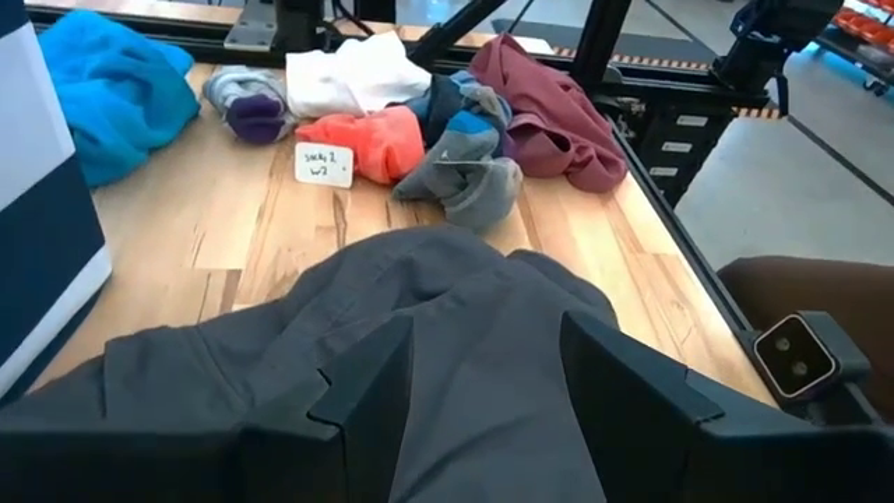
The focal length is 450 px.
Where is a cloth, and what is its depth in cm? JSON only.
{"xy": [461, 322], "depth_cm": 27.2}
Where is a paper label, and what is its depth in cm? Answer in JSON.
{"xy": [324, 165], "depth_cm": 39.2}
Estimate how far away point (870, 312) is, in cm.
57.0
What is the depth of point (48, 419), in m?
0.214
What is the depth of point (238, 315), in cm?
28.5
